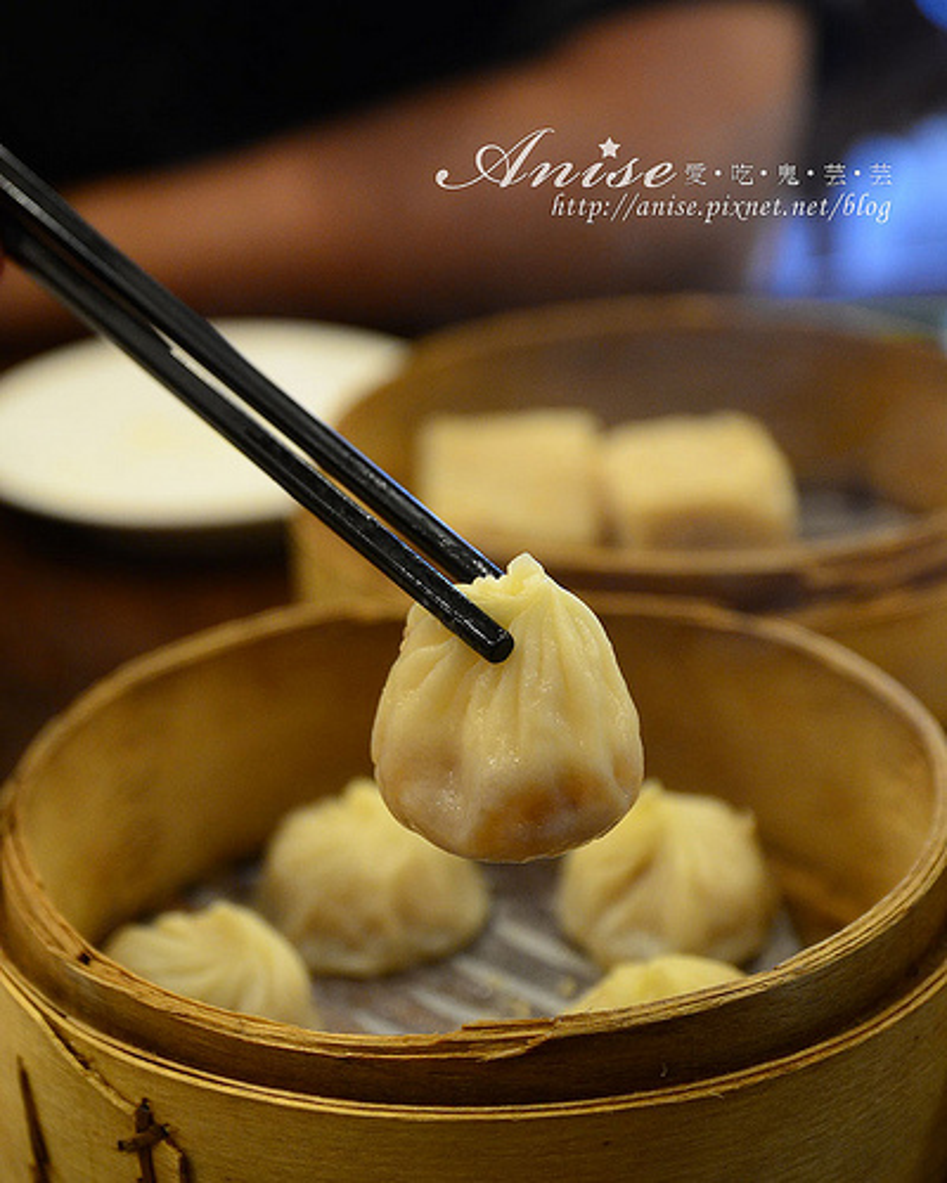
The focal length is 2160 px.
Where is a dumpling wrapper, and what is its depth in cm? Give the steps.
Location: (510, 727)
Edges: (472, 857), (552, 580)
Apparent size = √((552 − 472)² + (857 − 580)²) = 288 px
Real size ≈ 4.8 cm
Distance from the camera = focal length × real size ÷ apparent size = 2160 × 4.8 ÷ 288 = 36.0 cm
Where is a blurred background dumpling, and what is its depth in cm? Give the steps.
Location: (671, 883)
Edges: (557, 900), (768, 867)
Apparent size = √((768 − 557)² + (900 − 867)²) = 214 px
Real size ≈ 4.5 cm
Distance from the camera = focal length × real size ÷ apparent size = 2160 × 4.5 ÷ 214 = 45.4 cm
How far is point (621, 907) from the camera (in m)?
0.459
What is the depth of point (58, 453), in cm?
66.5
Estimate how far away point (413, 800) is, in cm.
36.0
